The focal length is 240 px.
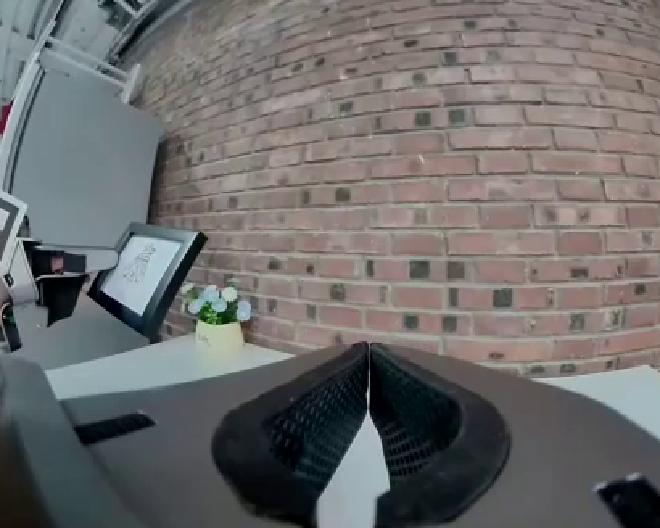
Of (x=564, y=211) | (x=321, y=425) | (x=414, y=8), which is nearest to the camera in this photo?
(x=321, y=425)

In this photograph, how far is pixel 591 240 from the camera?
33.5cm

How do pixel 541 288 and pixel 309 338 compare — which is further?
pixel 309 338

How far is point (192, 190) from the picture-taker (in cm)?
80.9

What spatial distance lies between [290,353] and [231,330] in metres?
0.166

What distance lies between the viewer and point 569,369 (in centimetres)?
36.9

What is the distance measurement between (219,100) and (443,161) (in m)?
0.809

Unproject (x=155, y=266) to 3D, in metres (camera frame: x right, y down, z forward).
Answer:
(-0.187, 0.007, 0.240)

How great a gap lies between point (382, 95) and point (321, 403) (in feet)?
2.102

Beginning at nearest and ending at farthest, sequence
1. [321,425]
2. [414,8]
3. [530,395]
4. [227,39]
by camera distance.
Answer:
1. [530,395]
2. [321,425]
3. [414,8]
4. [227,39]

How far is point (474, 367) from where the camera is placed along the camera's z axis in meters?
0.084

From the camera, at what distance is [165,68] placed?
965 millimetres

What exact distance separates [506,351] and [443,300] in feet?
0.598

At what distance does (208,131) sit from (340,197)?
599mm

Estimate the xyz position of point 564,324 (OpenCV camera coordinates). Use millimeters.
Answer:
(483, 148, 374)

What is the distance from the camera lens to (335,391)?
0.088 meters

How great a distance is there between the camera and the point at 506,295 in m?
0.428

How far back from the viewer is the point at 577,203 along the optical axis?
342mm

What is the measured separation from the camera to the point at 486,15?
35.8 cm

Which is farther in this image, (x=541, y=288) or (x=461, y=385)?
(x=541, y=288)

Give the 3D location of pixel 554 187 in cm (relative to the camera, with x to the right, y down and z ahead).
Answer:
(46.5, -14.8, 36.2)

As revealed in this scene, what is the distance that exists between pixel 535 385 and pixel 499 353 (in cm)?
49.5

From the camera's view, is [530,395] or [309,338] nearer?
[530,395]
